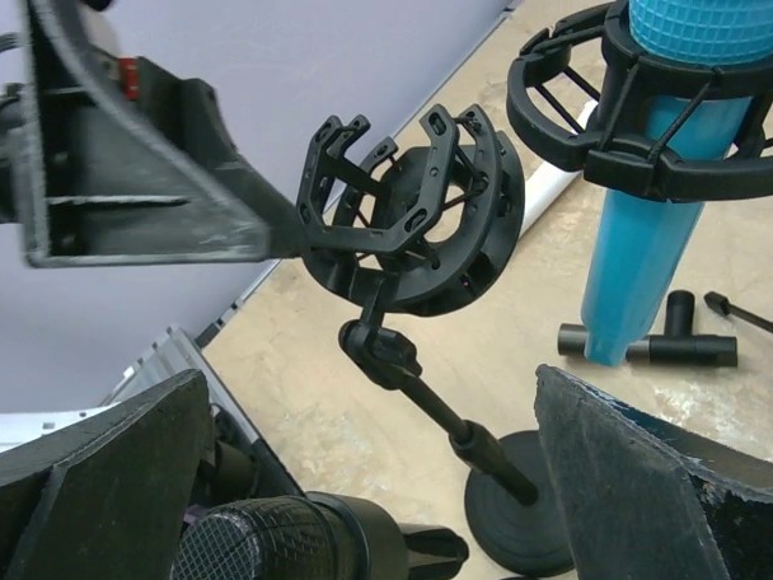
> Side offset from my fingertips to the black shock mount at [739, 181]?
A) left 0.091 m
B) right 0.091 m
B
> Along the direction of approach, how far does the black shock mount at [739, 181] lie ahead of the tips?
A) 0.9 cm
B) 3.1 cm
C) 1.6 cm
B
